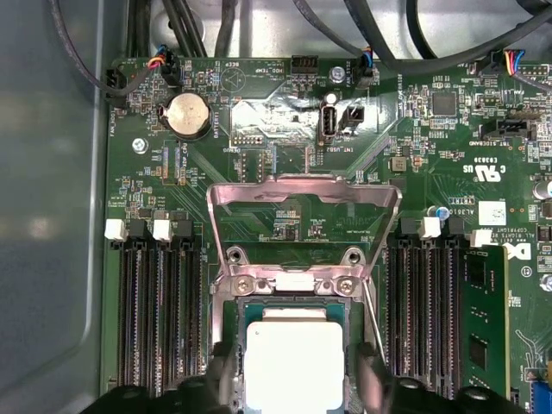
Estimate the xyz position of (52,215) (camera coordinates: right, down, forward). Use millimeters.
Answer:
(-84, 2, 129)

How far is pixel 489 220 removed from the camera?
162 millimetres

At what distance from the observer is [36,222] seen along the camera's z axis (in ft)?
0.39

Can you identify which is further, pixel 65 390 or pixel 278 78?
pixel 278 78

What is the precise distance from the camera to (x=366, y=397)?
0.12m

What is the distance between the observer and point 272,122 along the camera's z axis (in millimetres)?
164

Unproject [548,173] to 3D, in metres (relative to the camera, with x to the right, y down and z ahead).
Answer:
(0.132, -0.018, 0.162)

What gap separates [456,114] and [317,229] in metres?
0.09

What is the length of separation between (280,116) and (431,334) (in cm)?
12.3

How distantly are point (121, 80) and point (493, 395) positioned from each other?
188 millimetres

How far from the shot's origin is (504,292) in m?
0.13

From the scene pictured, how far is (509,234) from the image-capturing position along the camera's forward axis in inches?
6.35

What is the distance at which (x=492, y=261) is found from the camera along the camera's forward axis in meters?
0.13

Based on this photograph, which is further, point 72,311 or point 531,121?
point 531,121

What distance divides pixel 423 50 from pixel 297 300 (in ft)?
0.45

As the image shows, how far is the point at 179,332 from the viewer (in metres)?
0.16

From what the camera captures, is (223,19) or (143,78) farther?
(223,19)

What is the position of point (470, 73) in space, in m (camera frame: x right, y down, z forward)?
(0.096, -0.067, 0.165)

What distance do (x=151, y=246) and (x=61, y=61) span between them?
8.3cm

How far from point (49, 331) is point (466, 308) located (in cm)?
17.2

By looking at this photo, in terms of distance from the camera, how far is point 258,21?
181mm
